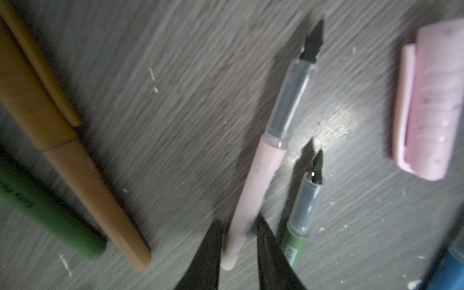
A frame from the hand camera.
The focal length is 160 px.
Prompt: Suppose the picture is mirrored top-to-bottom. Is the orange pen near [75, 163] then to the left or right of the uncapped green pen near [298, 226]?
Response: Left.

Prompt: Suppose you tipped the photo onto its side so its top edge faced right. Which of the orange pen near [75, 163] or the uncapped green pen near [298, 226] would sit nearer the left edge?
Response: The uncapped green pen.

Prompt: Suppose the camera faces due south. Is the orange pen near [75, 163] on the west or east side of the uncapped green pen near [298, 226]?
Response: East.

